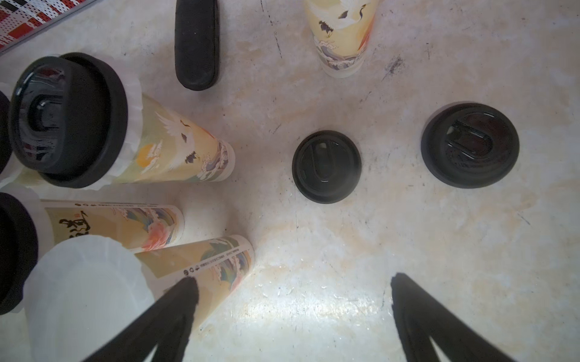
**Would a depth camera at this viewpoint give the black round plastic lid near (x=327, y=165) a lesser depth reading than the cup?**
no

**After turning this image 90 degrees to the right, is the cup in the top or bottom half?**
top

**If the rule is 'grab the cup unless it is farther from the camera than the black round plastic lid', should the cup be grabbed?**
yes

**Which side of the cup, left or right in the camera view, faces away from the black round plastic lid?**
left

